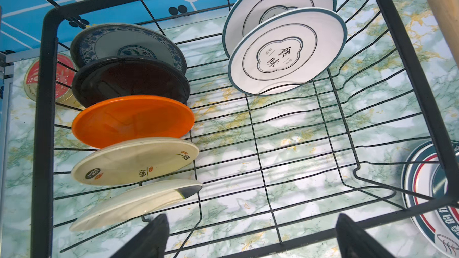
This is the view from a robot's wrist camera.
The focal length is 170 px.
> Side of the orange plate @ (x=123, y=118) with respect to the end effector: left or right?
left
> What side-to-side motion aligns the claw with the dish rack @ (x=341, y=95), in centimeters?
right: 18.8
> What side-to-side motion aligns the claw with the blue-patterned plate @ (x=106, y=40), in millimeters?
left: 201
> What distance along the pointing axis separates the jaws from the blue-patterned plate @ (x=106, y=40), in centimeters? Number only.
20.7
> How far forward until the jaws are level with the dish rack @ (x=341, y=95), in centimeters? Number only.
27.4
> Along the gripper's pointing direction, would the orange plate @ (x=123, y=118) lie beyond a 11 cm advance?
Yes.
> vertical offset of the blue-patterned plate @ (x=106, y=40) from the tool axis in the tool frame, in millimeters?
up: 79
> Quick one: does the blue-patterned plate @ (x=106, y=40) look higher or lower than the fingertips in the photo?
Higher.
